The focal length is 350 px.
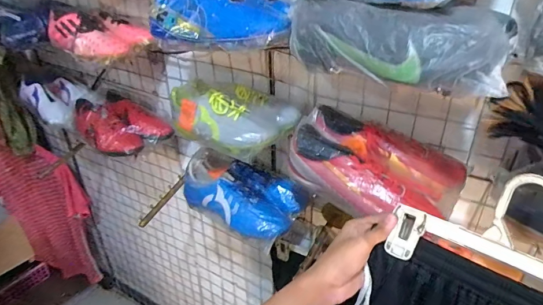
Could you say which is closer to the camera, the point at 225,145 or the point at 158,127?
the point at 225,145

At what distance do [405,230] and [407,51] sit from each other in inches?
8.30

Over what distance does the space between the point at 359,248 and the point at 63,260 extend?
172.1 cm

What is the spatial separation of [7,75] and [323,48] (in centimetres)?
120.3

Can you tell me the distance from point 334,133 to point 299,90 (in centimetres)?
15.2

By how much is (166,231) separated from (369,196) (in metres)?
0.999

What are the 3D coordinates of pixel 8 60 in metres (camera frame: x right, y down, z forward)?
(-0.837, -0.294, 1.146)

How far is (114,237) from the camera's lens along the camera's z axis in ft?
5.323

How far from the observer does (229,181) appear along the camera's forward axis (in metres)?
0.743

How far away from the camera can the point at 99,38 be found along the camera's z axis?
2.529 feet

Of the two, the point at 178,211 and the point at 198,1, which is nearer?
the point at 198,1

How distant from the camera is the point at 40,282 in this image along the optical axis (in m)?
1.674

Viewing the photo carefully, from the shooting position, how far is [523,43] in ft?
1.239

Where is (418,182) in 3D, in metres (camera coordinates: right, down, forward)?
(0.225, 0.047, 0.519)

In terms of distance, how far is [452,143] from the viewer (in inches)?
23.30

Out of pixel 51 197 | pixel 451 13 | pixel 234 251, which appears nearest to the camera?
pixel 451 13

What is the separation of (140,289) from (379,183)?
1534 millimetres

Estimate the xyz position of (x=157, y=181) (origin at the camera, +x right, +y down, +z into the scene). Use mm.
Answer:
(-378, 96, 1174)

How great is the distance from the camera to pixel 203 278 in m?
1.316

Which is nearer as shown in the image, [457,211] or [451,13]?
[451,13]

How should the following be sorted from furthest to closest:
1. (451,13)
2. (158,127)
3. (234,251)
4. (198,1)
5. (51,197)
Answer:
(51,197), (234,251), (158,127), (198,1), (451,13)

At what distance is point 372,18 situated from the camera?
1.382 ft

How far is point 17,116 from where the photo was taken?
1.273 meters
